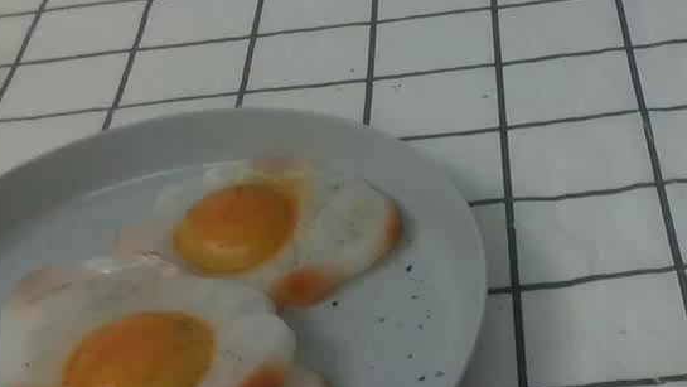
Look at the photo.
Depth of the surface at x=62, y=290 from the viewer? 0.34 m
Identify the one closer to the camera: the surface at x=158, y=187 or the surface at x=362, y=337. the surface at x=362, y=337
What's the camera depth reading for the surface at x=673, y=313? 0.31 m
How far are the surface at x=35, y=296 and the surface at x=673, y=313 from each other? 0.18 m
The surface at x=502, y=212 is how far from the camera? 0.36 m
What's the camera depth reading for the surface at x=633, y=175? 0.36 m
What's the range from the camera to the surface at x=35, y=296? 0.34 m
